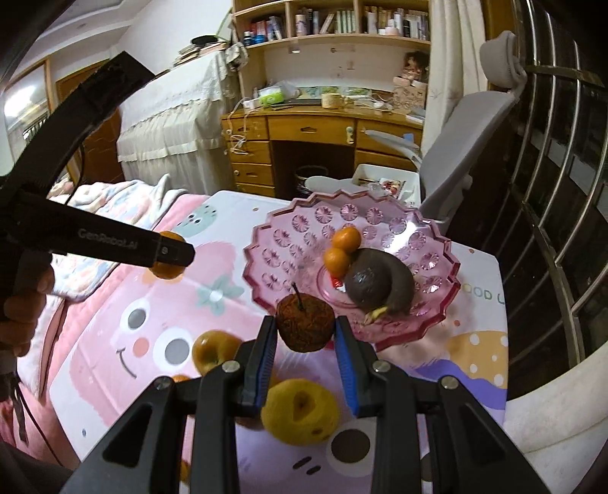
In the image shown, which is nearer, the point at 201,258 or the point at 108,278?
the point at 201,258

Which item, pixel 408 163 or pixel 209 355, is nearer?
pixel 209 355

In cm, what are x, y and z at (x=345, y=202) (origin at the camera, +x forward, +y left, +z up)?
(37.3, -6.8, 9.7)

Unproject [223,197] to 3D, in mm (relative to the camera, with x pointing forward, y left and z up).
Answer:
(527, 198, 156)

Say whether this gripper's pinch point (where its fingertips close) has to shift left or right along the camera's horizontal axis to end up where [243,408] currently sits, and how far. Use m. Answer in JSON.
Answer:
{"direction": "left", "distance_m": 0.020}

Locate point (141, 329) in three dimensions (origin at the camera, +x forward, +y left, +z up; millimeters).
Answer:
(283, 253, -105)

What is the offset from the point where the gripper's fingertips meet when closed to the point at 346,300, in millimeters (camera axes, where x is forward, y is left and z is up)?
(175, -54, -15)

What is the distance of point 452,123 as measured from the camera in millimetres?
539

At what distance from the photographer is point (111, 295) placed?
33.1cm

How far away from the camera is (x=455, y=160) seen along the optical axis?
15.19 inches

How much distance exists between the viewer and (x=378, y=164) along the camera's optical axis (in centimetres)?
101.1

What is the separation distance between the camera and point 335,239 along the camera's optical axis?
1.096 feet

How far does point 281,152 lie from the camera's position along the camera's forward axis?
130.8 centimetres

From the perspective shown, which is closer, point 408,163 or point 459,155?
point 459,155

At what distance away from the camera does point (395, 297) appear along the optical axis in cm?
25.5

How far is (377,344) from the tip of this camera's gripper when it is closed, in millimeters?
94

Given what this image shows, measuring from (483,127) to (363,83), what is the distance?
1259 millimetres

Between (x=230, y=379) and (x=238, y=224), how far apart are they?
1.332ft

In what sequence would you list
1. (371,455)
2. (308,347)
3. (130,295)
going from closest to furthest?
(308,347), (371,455), (130,295)

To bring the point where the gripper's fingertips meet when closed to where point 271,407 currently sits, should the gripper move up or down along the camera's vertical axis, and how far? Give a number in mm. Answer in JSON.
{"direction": "down", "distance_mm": 86}

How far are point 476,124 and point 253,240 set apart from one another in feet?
1.649

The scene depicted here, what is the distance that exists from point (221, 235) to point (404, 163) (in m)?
0.906

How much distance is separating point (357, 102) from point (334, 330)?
4.575 feet

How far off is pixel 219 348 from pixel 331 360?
12.6 centimetres

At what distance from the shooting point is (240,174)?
1418 mm

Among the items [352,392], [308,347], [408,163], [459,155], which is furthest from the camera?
[408,163]

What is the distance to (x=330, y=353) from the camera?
256 mm
